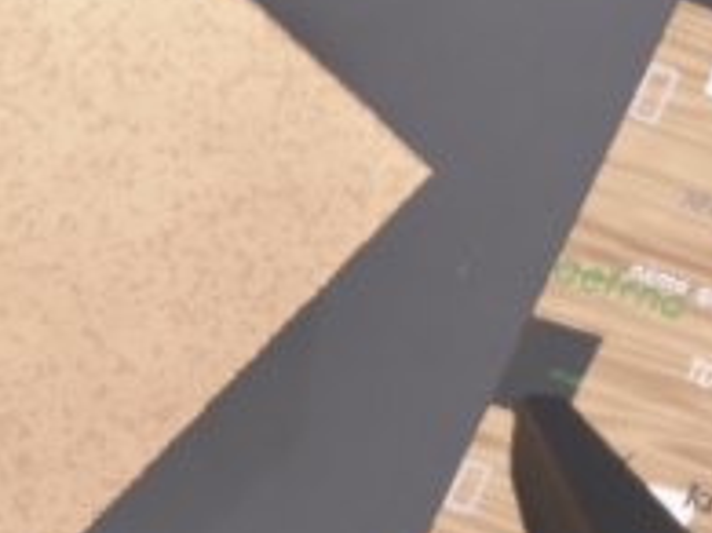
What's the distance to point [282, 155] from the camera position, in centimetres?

~22.9 centimeters

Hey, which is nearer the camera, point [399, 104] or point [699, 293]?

point [399, 104]

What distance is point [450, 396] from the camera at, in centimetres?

~30.6 centimeters

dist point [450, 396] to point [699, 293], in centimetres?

~77.7 centimeters

